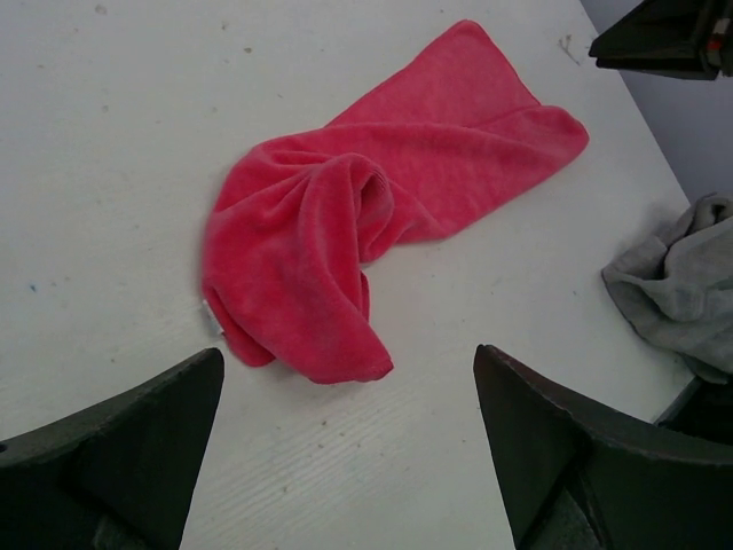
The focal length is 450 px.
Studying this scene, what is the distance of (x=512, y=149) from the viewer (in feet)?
1.536

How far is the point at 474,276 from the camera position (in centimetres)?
41.8

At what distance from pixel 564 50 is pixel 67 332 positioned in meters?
0.639

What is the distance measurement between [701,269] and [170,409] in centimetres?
55.4

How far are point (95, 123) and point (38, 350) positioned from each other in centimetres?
15.7

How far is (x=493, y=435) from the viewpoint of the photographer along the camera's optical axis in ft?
0.421

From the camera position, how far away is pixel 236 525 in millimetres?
279

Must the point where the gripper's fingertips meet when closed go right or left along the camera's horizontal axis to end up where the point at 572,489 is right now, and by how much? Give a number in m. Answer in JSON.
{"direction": "right", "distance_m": 0.044}

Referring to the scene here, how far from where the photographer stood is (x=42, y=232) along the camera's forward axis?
0.275 m

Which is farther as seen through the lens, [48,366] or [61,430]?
[48,366]

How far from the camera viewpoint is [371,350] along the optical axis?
0.922 ft

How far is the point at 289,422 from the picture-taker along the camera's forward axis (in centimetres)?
31.0

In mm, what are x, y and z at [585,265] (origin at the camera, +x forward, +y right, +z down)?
(492, 235, -15)

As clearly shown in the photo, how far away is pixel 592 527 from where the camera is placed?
2.88 inches

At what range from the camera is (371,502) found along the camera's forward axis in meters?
0.321

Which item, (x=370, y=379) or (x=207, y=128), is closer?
(x=370, y=379)

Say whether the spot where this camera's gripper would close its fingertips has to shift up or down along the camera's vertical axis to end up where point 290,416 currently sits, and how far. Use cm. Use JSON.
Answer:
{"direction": "down", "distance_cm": 7.2}

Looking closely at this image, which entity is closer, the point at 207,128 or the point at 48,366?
the point at 48,366

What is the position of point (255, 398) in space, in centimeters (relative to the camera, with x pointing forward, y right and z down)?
(30.5, -8.1, 8.2)

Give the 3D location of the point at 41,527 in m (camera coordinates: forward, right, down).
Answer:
(0.065, -0.049, 0.037)

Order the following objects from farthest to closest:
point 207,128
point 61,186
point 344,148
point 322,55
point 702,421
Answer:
point 702,421 → point 322,55 → point 344,148 → point 207,128 → point 61,186

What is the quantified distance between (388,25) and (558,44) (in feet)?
0.883

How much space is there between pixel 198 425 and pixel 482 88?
0.476 metres

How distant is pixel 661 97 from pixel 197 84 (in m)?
0.636

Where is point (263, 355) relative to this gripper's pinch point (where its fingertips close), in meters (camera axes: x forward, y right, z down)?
(0.162, -0.068, 0.029)

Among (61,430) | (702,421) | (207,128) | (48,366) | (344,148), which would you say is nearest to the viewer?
(61,430)

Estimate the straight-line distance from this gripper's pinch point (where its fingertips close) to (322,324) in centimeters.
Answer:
13.9
